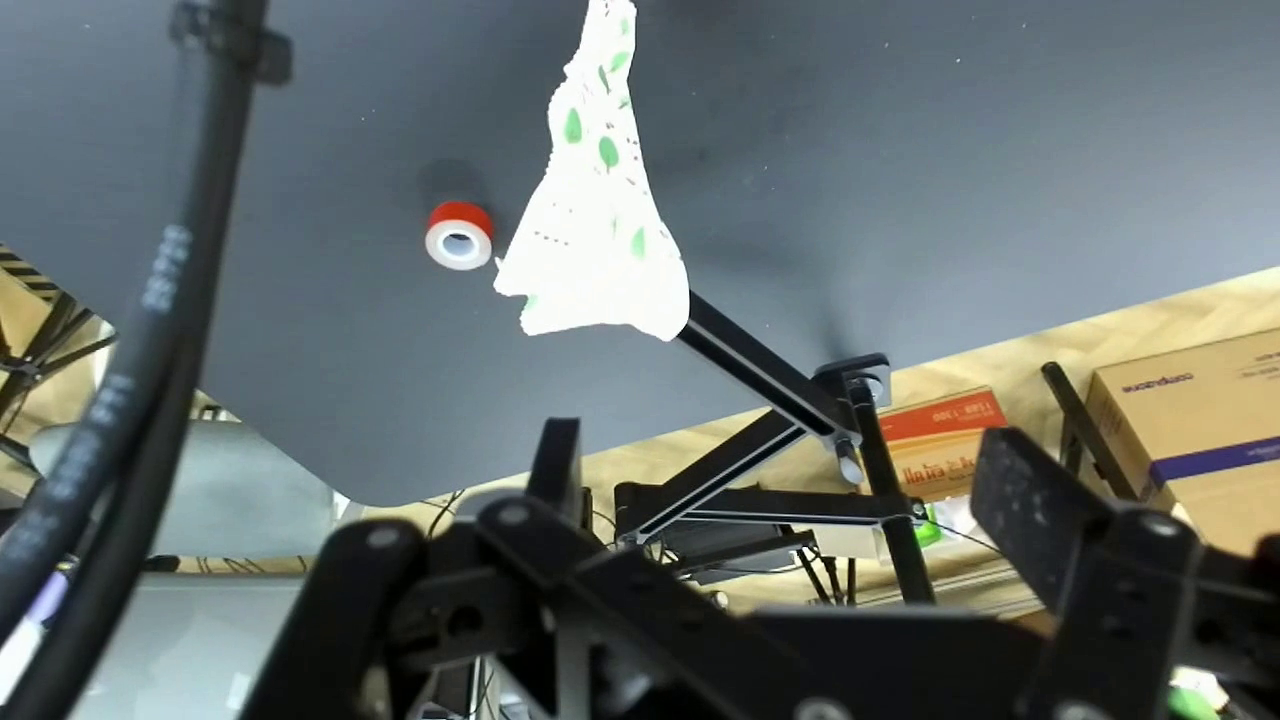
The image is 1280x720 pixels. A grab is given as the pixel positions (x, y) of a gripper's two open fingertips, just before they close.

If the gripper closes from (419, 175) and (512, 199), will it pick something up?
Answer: No

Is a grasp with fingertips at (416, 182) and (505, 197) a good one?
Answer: No

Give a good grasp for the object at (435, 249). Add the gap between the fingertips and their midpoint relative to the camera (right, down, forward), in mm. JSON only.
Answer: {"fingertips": [[415, 222], [504, 238]], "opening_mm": 72, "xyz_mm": [-153, -110, 609]}

